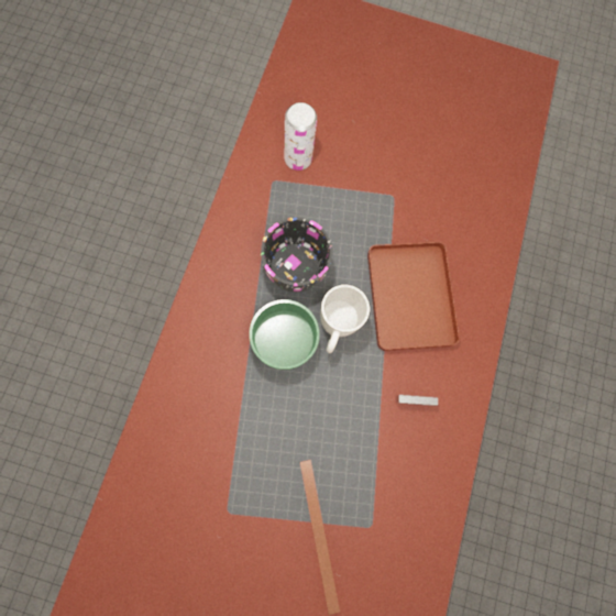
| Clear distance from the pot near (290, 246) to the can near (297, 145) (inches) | 5 |
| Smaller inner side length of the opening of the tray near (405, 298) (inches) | 6 |
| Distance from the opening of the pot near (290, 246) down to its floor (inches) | 3 |
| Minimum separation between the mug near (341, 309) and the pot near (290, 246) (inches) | 1 |
